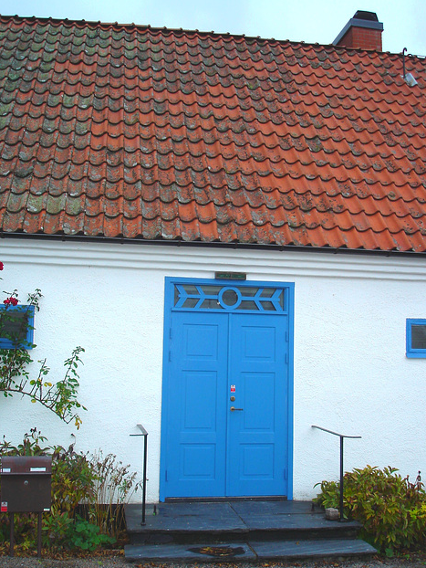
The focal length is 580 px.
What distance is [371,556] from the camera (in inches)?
231

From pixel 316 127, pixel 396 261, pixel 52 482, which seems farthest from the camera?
pixel 316 127

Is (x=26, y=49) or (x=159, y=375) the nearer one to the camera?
(x=159, y=375)

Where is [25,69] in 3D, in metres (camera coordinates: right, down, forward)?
(-2.78, -3.17, 8.63)

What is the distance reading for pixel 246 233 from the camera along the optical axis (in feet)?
22.3

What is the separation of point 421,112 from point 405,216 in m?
2.70

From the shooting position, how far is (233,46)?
10001 millimetres

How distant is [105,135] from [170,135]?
862mm

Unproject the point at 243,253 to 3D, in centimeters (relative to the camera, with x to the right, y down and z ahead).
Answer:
(36, -36, 690)

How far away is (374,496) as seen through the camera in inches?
244

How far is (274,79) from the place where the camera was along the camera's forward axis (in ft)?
30.6

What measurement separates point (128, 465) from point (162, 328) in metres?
1.57

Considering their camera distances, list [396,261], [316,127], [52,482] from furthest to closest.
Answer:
1. [316,127]
2. [396,261]
3. [52,482]

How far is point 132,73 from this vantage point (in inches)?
349

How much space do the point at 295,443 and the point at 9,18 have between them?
8.19 metres

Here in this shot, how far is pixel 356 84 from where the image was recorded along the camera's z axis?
9688 millimetres

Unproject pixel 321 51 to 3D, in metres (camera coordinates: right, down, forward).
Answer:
(1.95, -4.17, 10.46)

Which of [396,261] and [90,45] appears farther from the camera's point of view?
[90,45]

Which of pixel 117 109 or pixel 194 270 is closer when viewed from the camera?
pixel 194 270

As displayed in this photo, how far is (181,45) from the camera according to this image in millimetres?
9768

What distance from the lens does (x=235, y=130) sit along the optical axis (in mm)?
8215

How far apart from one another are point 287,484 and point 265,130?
4798 millimetres

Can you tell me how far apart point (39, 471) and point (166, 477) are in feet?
5.67
